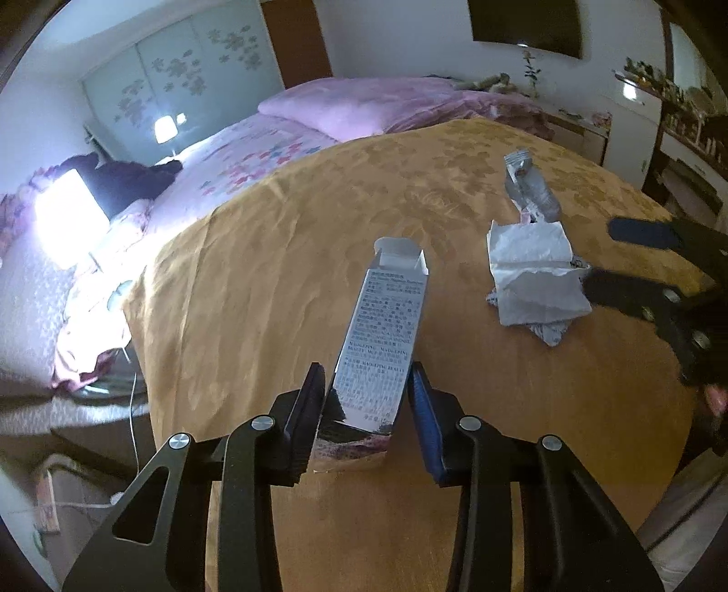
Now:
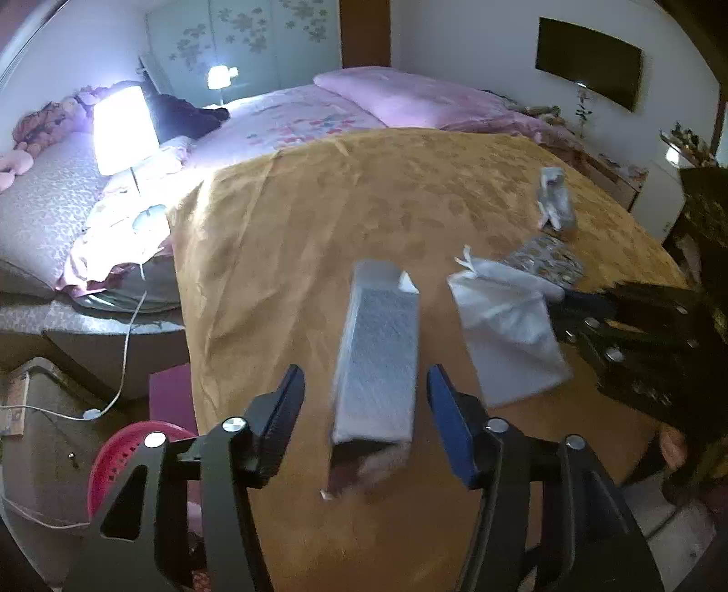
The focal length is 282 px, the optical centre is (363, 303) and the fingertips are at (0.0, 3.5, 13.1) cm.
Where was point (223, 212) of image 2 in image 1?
[164, 306]
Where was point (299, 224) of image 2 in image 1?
[235, 312]
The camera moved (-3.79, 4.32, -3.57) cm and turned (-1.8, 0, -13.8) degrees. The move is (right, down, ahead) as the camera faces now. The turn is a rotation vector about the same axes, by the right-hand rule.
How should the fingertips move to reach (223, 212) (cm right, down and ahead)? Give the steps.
Same point in image 1: (164, 306)
Lens distortion: too large to triangulate
Depth ≈ 24.5 cm
Right of the camera ≈ -14.0 cm
Down from the camera ≈ -9.0 cm
Offset = (right, down, depth) - fingertips = (-14.0, -9.0, 24.5) - (0.0, 3.5, 13.1) = (-14.0, -12.5, 11.4) cm
Would closing now pinch that exact spot? no
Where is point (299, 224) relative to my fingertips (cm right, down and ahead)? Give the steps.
Same point in image 1: (235, 312)
Lens distortion: too large to triangulate
Depth ≈ 22.8 cm
Right of the camera ≈ -5.4 cm
Down from the camera ≈ -6.6 cm
Offset = (right, down, depth) - fingertips = (-5.4, -6.6, 22.8) - (0.0, 3.5, 13.1) = (-5.4, -10.1, 9.7) cm
Would closing now pinch that exact spot? no
